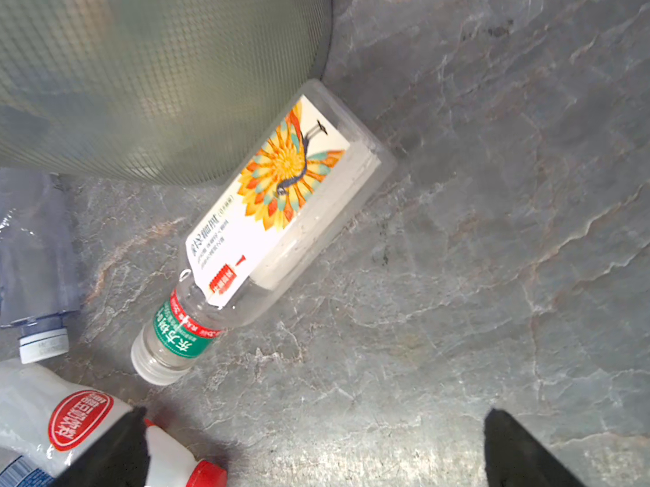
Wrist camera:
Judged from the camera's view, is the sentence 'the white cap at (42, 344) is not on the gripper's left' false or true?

false

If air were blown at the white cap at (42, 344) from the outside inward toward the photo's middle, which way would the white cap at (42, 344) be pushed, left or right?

right

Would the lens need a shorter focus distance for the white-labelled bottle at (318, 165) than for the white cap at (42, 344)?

yes

